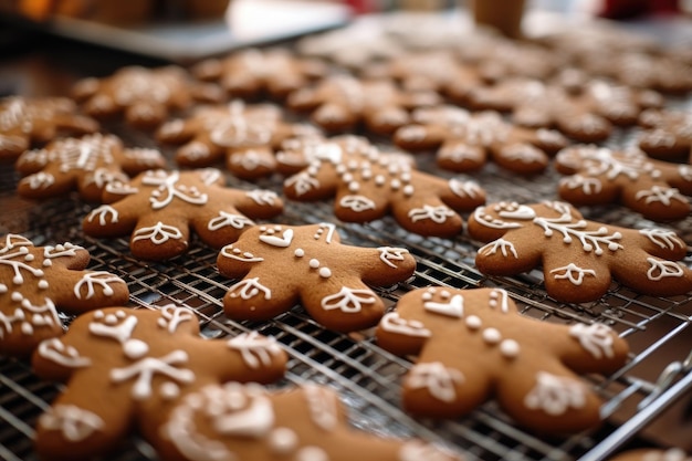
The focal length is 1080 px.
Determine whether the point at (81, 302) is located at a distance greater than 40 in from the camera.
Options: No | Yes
No
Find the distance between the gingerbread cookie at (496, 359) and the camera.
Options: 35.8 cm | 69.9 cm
35.8 cm
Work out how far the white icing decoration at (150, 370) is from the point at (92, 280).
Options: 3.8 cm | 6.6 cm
6.6 cm
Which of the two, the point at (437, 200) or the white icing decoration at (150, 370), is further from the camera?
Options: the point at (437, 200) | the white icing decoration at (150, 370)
the point at (437, 200)
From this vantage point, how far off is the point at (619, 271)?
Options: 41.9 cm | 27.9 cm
41.9 cm
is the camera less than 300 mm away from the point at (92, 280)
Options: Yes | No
No
